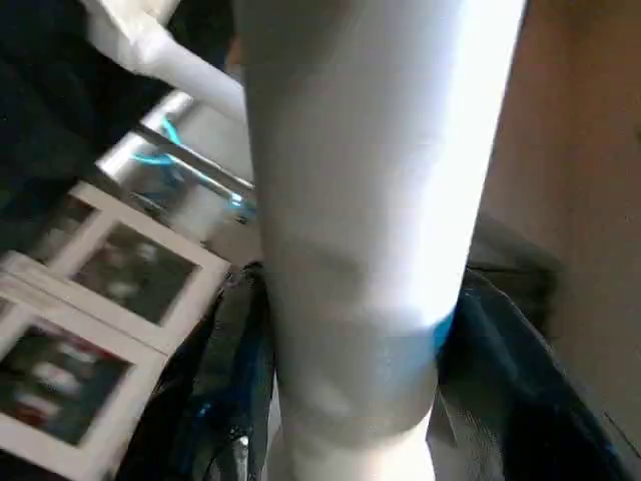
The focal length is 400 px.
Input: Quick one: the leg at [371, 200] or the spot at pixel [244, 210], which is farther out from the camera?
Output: spot at pixel [244, 210]
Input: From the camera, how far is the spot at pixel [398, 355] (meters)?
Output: 0.081
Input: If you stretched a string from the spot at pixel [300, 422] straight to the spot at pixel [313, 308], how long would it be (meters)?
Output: 0.036
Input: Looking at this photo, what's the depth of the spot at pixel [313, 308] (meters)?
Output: 0.077
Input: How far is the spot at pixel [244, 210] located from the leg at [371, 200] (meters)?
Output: 2.017
